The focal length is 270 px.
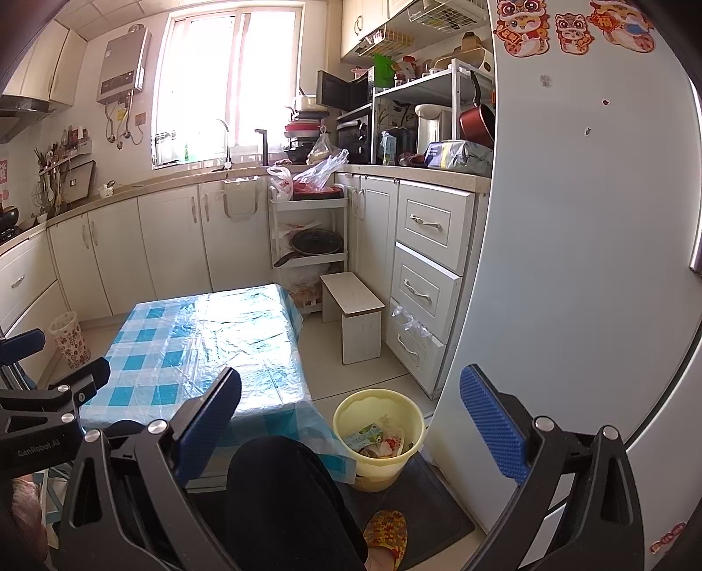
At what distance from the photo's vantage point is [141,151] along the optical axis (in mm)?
1268

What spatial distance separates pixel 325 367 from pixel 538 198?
996mm

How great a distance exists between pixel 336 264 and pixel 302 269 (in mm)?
188

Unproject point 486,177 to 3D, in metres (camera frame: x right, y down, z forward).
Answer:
(0.325, -0.280, 0.547)

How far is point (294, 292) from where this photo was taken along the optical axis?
137.2cm

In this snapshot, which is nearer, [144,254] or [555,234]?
[555,234]

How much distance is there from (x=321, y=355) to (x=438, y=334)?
22.44 inches

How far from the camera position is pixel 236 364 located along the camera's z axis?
0.497 m

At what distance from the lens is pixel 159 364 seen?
465mm

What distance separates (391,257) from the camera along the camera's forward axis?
0.997 meters

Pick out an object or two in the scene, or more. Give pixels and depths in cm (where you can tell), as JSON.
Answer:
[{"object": "white refrigerator door", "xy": [570, 263], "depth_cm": 27.0}, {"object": "floral wastebasket", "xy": [69, 340]}, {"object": "tiered cart", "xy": [310, 260], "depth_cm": 130.9}, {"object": "small white stool", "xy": [356, 316], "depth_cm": 104.7}, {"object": "small green-and-white carton", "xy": [373, 439], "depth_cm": 67.0}]

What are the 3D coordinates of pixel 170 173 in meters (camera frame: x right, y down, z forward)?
(-1.271, -0.850, 1.451)

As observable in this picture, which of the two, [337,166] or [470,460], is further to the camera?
[337,166]

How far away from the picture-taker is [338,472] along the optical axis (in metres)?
0.452

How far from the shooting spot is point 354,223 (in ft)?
4.154

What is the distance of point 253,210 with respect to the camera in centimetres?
122.7

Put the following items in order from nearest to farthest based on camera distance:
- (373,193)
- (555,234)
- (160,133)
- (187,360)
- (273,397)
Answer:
(555,234) < (273,397) < (187,360) < (373,193) < (160,133)

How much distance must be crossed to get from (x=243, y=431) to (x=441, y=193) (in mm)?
710
